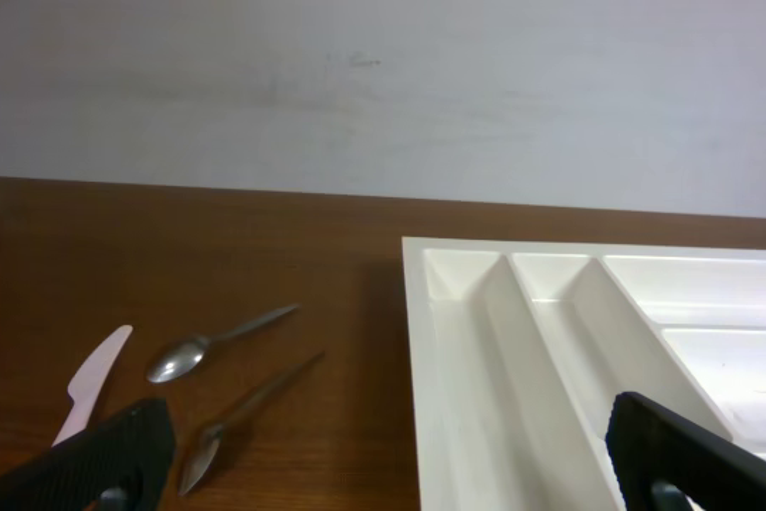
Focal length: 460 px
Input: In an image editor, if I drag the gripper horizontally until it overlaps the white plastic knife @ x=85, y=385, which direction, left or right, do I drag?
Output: Left
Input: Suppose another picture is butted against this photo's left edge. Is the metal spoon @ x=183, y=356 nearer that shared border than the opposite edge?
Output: Yes
